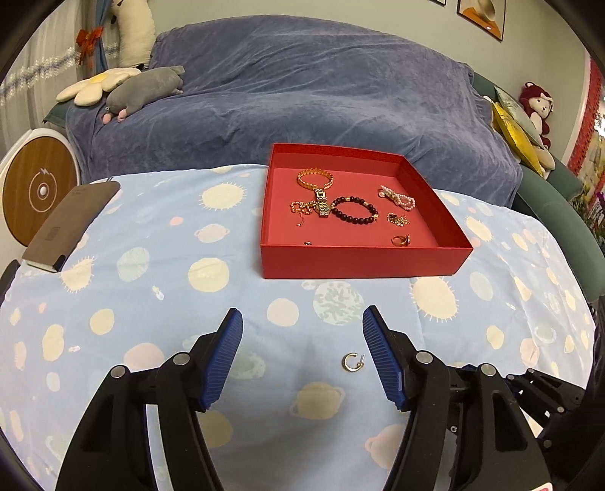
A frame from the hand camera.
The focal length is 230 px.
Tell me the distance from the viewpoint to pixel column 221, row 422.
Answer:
approx. 13.7 centimeters
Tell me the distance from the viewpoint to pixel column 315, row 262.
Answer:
approx. 21.9 centimeters
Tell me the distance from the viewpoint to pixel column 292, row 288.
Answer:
approx. 23.0 centimeters
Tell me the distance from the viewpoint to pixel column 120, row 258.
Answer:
approx. 22.5 centimeters
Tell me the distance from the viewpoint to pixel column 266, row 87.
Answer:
approx. 86.8 centimeters
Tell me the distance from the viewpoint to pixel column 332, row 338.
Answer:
approx. 19.8 centimeters
